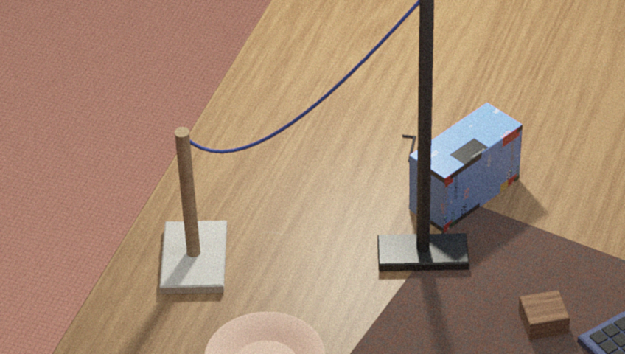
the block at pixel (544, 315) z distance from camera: 2.34 m
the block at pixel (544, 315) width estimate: 0.06 m
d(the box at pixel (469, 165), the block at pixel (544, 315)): 0.23 m
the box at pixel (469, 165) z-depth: 2.45 m
